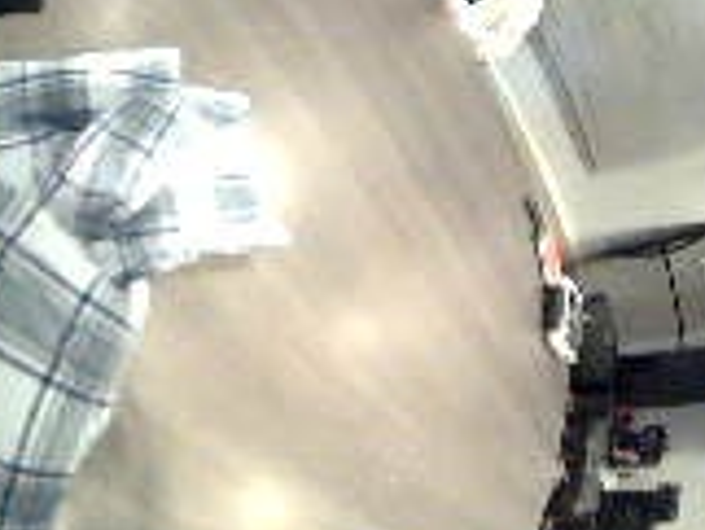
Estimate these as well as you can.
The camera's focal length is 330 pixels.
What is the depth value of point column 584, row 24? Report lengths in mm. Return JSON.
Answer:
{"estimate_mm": 1059}
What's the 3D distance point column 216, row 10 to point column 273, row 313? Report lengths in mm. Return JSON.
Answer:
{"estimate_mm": 245}
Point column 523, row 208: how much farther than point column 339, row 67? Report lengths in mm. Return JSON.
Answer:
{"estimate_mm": 337}
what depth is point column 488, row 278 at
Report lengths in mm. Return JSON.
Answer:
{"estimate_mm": 456}
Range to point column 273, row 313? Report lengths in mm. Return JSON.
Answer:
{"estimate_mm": 220}
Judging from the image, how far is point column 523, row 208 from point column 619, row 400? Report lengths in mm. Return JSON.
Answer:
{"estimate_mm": 1889}
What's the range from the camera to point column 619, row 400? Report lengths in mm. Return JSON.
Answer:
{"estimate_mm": 1619}
